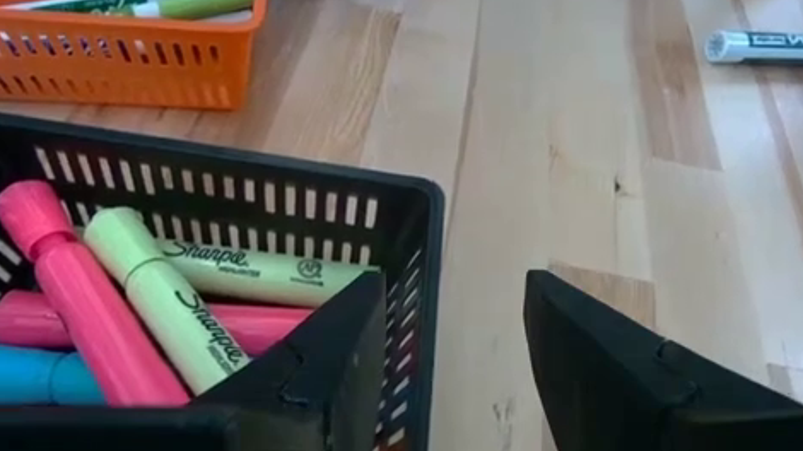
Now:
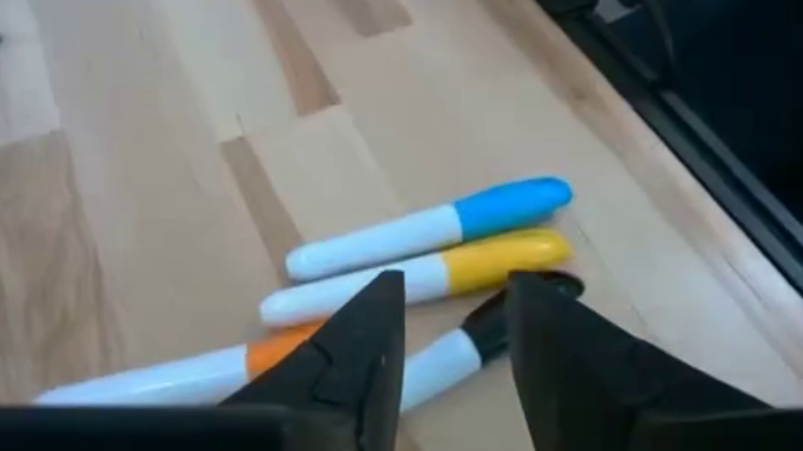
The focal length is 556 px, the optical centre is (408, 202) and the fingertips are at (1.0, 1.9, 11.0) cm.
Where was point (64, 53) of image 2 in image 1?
[660, 222]
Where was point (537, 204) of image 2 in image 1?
out of view
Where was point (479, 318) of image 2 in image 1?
out of view
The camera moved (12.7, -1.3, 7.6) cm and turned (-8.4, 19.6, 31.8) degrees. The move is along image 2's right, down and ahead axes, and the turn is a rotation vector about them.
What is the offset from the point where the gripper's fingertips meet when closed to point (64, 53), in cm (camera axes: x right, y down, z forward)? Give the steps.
Match in image 1: (660, 222)
Lens distortion: small
Corrected for the turn = (660, 222) rotated by (8.4, -19.6, -31.8) degrees = (419, 67)
Shift in x = 419 - 64 = 355 px
Pixels from centre = 419 - 408 = 11 px
Depth = (focal length · move right - pixels from centre · move ahead) / shift = (556 · 12.7 - 11 · 7.6) / 355 = (7061.2 - 83.6) / 355 = 6977.6 / 355 = 19.7 cm
Right of the camera ≈ -12.4 cm
Down from the camera ≈ -5.3 cm
Offset = (right, down, depth) - fingertips = (-12.4, -5.3, 19.7) - (1.0, 1.9, 11.0) = (-13.4, -7.2, 8.7) cm
If I closed now, would that point be between the fingertips? no
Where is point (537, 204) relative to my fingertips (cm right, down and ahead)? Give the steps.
Match in image 1: out of view, so can't triangulate
Depth ≈ 16.8 cm
Right of the camera = (x - centre x) · depth / focal length = (537 - 408) · 16.8 / 556 = 3.9 cm
Down from the camera = (y - centre y) · depth / focal length = (204 - 202) · 16.8 / 556 = 0.1 cm
Offset = (right, down, depth) - fingertips = (3.9, 0.1, 16.8) - (1.0, 1.9, 11.0) = (2.9, -1.8, 5.8) cm
If I closed now, would that point be between the fingertips? no
